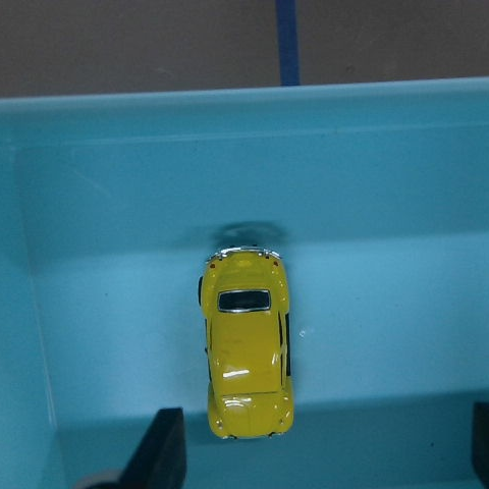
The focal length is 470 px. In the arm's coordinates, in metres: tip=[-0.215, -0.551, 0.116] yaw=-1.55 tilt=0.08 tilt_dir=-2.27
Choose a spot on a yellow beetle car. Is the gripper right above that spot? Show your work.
Yellow beetle car: pixel (243, 301)
Spot straight below the gripper: (300, 320)
Gap right in the image ≈ -0.030 m
Gap up in the image ≈ 0.023 m
Image right, in the arm's axes = (cos(yaw), sin(yaw)) = (cos(-1.55), sin(-1.55)) = (0.021, -1.000)
Image up, in the arm's axes = (-sin(yaw), cos(yaw)) = (1.000, 0.021)
Move = gap right × image right + gap up × image up = -0.030 × (0.021, -1.000) + 0.023 × (1.000, 0.021) = (0.022, 0.030) m
Goal = tip + move = (-0.215, -0.551) + (0.022, 0.030) = (-0.193, -0.521) m
Length of the move = √(0.022² + 0.030²) = 0.037 m
Lined up (within 0.02 m)? 0.037 ≥ 0.02, so no
